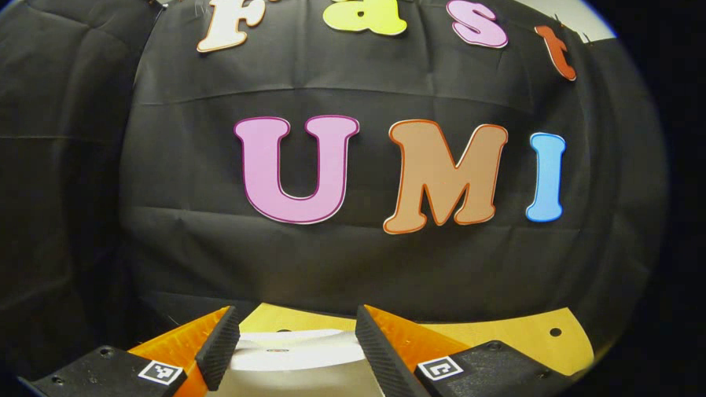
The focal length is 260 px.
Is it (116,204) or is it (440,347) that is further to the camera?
(116,204)

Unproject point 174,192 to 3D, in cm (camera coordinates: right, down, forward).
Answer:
(-43.8, -1.3, 50.0)

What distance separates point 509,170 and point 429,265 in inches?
11.66

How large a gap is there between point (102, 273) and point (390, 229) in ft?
2.534

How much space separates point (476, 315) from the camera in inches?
21.44

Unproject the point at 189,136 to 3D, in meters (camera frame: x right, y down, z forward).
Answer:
(-0.388, -0.173, 0.487)

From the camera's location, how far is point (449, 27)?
43.9cm

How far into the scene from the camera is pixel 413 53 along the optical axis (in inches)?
18.11

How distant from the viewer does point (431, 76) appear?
46.8 centimetres

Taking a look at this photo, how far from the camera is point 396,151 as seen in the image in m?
0.485

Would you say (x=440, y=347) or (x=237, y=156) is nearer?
(x=440, y=347)

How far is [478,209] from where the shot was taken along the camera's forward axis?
0.496 meters

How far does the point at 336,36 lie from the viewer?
17.83 inches

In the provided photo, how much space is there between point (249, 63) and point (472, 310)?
0.882m

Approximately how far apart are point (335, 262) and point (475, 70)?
0.601 m

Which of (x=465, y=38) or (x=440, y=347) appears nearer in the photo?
(x=440, y=347)

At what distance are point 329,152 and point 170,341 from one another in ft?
1.471

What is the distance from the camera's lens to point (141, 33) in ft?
1.294

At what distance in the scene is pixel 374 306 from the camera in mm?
552

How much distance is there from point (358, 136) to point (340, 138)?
0.116 feet

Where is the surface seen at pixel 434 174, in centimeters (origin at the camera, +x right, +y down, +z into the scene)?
(16.7, -5.2, 48.6)
